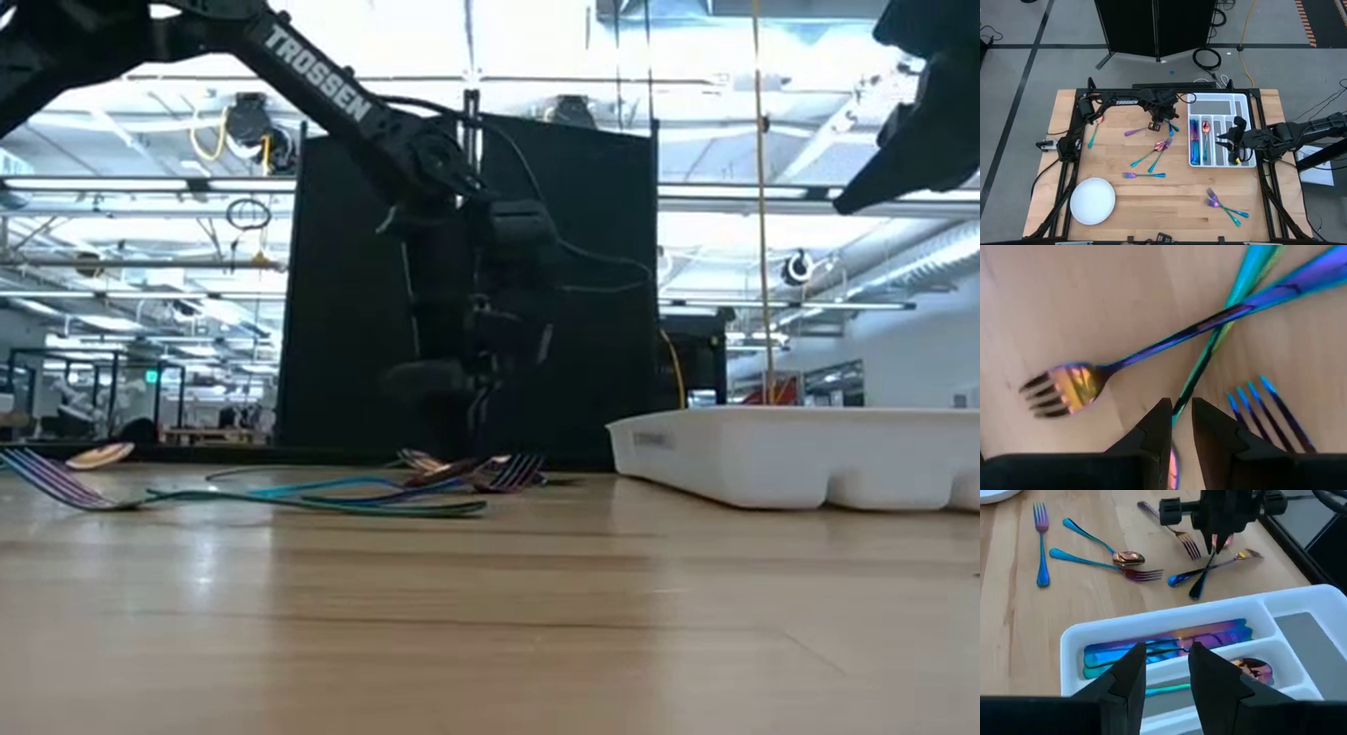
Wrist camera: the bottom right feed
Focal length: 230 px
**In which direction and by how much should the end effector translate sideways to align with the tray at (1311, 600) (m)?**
Approximately 0.238 metres right.

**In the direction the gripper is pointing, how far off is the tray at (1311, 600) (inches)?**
Around 8.9 inches forward.

